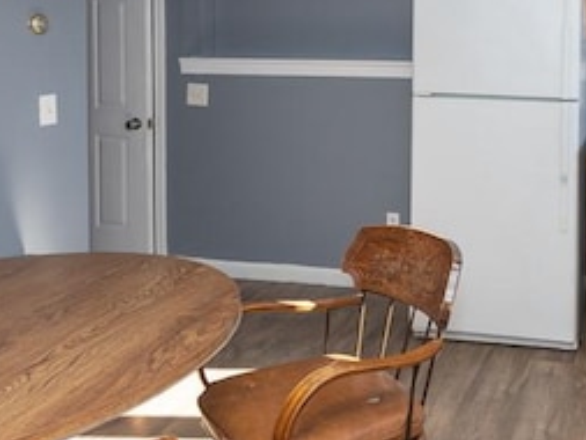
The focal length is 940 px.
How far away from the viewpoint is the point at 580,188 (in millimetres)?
4111

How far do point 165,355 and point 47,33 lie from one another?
250cm

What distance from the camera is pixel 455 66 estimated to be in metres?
4.17

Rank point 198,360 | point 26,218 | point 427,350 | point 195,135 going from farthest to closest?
1. point 195,135
2. point 26,218
3. point 427,350
4. point 198,360

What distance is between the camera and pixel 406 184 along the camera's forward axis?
5.17 meters

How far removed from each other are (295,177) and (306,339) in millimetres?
1240

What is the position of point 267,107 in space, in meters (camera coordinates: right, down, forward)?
(-0.13, -0.64, 5.45)

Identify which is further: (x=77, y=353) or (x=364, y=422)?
(x=364, y=422)

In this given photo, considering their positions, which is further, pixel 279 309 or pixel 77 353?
pixel 279 309

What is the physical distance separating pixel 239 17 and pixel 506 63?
6.42 ft

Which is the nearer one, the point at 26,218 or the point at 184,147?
the point at 26,218

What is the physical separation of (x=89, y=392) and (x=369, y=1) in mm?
3932

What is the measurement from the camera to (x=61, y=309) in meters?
2.15

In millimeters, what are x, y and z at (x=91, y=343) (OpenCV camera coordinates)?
(-380, 239, 1893)

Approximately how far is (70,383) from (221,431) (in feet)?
2.03

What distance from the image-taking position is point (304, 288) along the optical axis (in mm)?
5388

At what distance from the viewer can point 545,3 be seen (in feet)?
13.0

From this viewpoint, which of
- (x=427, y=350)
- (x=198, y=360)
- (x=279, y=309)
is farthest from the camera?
(x=279, y=309)

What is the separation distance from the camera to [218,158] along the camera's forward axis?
560 cm

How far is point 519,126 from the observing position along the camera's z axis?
4.08m

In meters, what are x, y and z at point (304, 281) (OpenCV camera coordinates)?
(0.08, 0.35, 5.44)

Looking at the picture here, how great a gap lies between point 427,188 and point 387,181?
0.95m

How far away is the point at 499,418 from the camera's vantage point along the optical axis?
133 inches
